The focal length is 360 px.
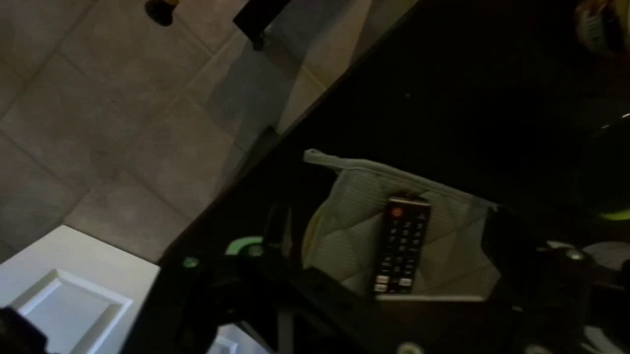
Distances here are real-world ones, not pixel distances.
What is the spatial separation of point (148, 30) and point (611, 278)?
1108mm

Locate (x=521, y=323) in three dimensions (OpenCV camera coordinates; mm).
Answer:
(43, 31, 77)

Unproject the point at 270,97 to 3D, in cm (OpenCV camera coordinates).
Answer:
(-13.4, -23.4, 103.9)

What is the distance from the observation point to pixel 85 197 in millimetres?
1117

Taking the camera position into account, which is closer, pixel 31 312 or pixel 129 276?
pixel 31 312

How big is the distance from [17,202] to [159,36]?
27.07 inches

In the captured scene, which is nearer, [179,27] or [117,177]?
[179,27]

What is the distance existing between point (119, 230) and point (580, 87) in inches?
48.04

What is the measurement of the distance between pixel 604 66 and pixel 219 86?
896mm

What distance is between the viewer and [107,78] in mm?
1011

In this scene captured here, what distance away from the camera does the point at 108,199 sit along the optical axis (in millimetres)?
1120

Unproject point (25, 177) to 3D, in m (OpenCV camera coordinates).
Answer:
(-0.878, -0.004, 1.090)

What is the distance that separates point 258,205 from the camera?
1.216ft

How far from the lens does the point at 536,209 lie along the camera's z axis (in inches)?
14.84

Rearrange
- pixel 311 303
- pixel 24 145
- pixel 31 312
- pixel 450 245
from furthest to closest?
pixel 24 145 → pixel 31 312 → pixel 450 245 → pixel 311 303

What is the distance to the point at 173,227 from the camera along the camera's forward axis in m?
1.15

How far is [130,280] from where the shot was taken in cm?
106.8

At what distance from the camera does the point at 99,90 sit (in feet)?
3.35

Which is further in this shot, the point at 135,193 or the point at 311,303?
the point at 135,193

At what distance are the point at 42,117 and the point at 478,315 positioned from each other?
1276 mm

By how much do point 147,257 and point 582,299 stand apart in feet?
4.20

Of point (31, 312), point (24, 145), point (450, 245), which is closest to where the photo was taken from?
point (450, 245)

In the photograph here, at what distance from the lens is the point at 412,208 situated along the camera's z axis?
13.47 inches
